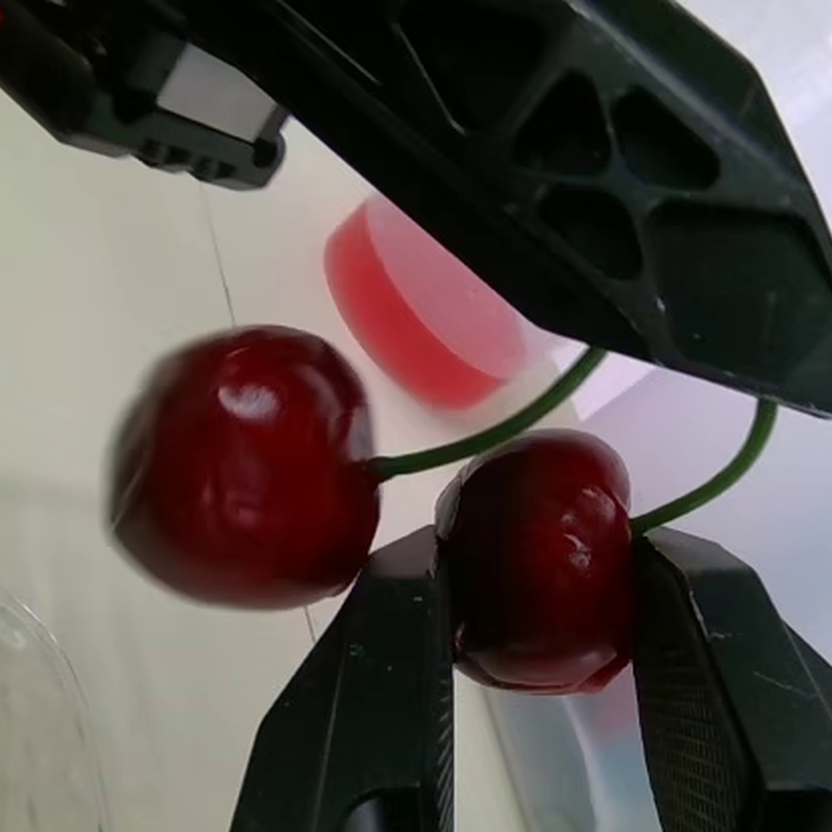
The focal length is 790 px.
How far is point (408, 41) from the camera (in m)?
0.062
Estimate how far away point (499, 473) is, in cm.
9.1
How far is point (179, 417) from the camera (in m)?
0.082
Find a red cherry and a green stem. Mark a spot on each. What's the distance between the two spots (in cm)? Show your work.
Red cherry: at (244, 483), depth ≈ 8.2 cm
Green stem: at (386, 467), depth ≈ 9.7 cm
Gap in the image plane ≈ 1.4 cm
Depth gap = 9.7 - 8.2 = 1.5 cm
Distance = √(gap in the image plane² + depth gap²) = √(1.4² + 1.5²) = 2.1 cm
